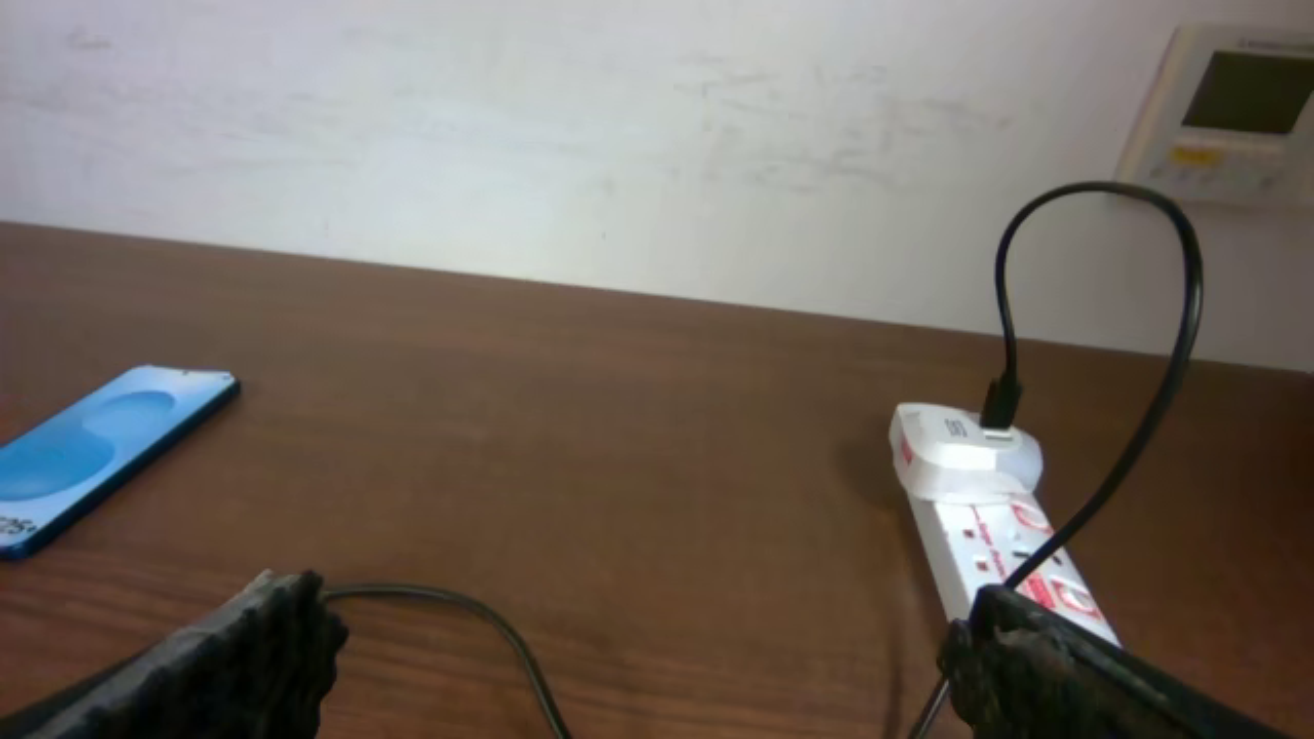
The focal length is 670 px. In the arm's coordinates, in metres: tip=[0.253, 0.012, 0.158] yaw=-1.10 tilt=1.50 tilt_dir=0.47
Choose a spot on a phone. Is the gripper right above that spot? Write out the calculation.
Phone: at (74, 458)
Going straight down, the gripper lands: below the picture
Gap right in the picture ≈ -0.297 m
Gap up in the picture ≈ 0.214 m
Picture right, in the arm's axes = (cos(yaw), sin(yaw)) = (cos(-1.10), sin(-1.10)) = (0.454, -0.891)
Picture up, in the arm's axes = (-sin(yaw), cos(yaw)) = (0.891, 0.454)
Move = gap right * picture right + gap up * picture up = -0.297 * (0.454, -0.891) + 0.214 * (0.891, 0.454) = (0.056, 0.362) m
Goal = tip + move = (0.253, 0.012) + (0.056, 0.362) = (0.309, 0.374) m
Length of the move = sqrt(0.056^2 + 0.362^2) = 0.366 m
Lined up (within 0.02 m)? 0.366 >= 0.02, so no
